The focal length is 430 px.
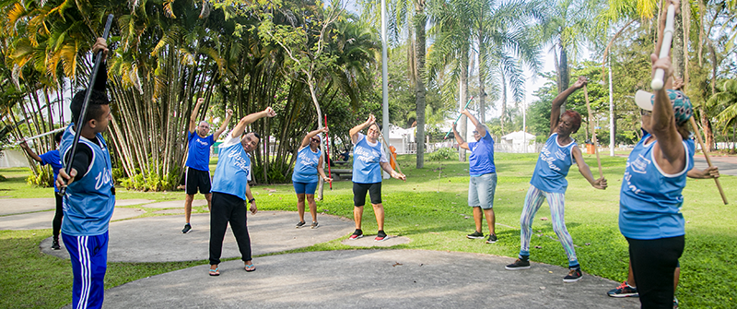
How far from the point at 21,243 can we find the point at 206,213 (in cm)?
362

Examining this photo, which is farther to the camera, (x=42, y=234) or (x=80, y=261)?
(x=42, y=234)

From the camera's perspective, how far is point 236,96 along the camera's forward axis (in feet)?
60.5

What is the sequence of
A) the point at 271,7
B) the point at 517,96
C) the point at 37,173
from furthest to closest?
the point at 517,96 → the point at 37,173 → the point at 271,7

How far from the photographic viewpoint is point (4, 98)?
18.4 metres

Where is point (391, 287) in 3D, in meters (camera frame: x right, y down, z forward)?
(0.24, 1.36, 4.42)

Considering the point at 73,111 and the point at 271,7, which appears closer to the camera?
the point at 73,111

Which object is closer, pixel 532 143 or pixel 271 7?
pixel 271 7

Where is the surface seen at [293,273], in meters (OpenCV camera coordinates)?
(-0.87, 1.37, 4.97)

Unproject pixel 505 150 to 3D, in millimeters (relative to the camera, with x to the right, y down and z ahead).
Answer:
(20287, -546, 63812)

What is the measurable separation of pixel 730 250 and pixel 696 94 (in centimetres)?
3869

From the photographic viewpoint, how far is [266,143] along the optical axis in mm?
17922

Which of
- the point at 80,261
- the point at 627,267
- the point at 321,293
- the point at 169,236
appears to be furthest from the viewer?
the point at 169,236

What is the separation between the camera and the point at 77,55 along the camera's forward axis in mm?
14141

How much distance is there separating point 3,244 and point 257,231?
12.5 ft

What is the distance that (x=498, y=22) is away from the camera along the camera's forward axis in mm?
21766

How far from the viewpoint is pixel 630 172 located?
2.89 m

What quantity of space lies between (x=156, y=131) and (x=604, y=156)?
33677mm

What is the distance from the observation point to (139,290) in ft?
14.6

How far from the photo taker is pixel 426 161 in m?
32.0

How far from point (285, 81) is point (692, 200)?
52.2 feet

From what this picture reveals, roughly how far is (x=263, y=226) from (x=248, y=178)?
10.00 feet

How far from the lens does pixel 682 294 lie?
4.10m
